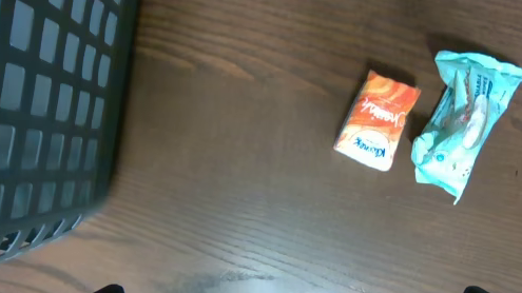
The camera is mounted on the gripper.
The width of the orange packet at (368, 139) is 5 cm.
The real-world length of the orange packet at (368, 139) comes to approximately 7 cm.
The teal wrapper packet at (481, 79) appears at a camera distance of 27 cm.
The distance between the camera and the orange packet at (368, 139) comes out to 29 cm.
